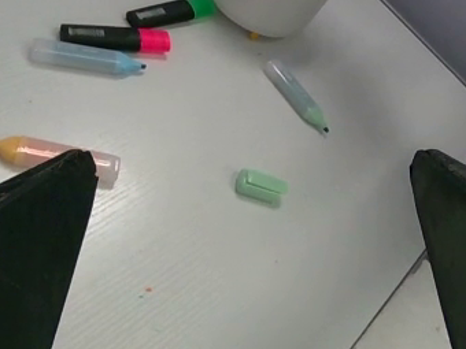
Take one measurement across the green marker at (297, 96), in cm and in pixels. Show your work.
Real size ~ 10.3 cm
Edges: (268, 61), (327, 132)
Size in pixels = sqrt((327 - 268)**2 + (132 - 61)**2) = 92 px
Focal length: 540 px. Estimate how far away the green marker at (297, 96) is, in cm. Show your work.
Depth = focal length * real size / size in pixels = 540 * 10.3 / 92 = 60.5 cm
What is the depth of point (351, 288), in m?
0.484
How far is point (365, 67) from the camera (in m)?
0.710
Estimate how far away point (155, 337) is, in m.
0.377
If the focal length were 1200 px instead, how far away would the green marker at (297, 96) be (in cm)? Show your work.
Depth = focal length * real size / size in pixels = 1200 * 10.3 / 92 = 134.3 cm
